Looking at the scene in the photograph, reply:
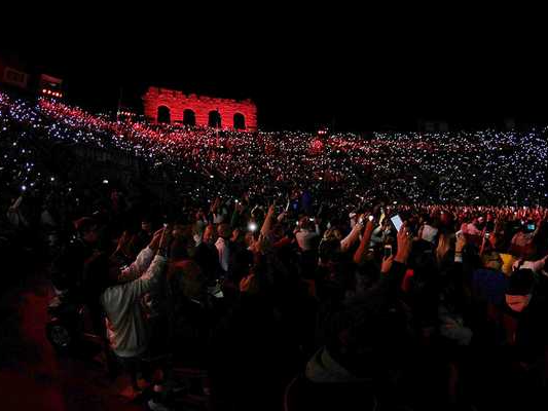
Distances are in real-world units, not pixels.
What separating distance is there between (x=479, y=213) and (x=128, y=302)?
23.6 m

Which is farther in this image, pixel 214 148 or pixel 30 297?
pixel 214 148

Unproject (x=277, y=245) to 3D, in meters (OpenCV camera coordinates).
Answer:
(0.04, 0.55, 5.76)

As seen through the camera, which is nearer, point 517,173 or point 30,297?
point 30,297

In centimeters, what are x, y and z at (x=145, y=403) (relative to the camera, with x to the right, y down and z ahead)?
(-134, 207, 441)

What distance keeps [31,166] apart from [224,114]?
117 ft

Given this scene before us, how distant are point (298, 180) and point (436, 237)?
21326mm

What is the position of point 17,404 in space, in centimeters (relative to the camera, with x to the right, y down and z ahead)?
(-258, 200, 430)

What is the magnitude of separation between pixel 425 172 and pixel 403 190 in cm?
583

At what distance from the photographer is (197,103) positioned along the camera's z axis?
4915 cm

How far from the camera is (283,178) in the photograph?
29.6m

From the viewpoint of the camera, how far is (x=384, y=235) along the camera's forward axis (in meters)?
9.98

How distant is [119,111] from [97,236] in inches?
1403

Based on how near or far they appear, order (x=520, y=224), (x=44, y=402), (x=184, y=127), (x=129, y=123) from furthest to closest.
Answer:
1. (x=184, y=127)
2. (x=129, y=123)
3. (x=520, y=224)
4. (x=44, y=402)

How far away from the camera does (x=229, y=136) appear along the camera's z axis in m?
37.3

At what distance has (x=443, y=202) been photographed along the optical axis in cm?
3323

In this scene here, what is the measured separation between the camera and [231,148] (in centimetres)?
3376

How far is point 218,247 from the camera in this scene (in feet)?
23.4

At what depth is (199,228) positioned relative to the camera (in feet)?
32.6

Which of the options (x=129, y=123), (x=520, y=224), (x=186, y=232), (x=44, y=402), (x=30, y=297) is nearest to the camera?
(x=44, y=402)

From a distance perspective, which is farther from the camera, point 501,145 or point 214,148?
point 501,145

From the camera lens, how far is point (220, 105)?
1987 inches

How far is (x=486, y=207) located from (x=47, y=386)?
3235 centimetres
